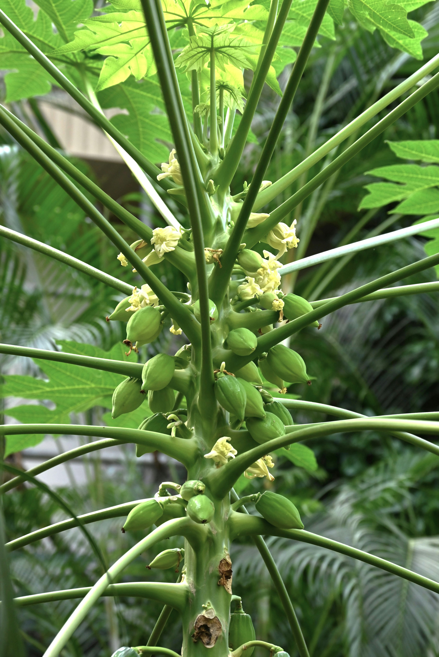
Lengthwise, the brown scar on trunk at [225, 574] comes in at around 4.7 cm.
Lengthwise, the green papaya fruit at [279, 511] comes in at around 7.0 cm.
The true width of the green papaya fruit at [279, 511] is 3.9 cm.
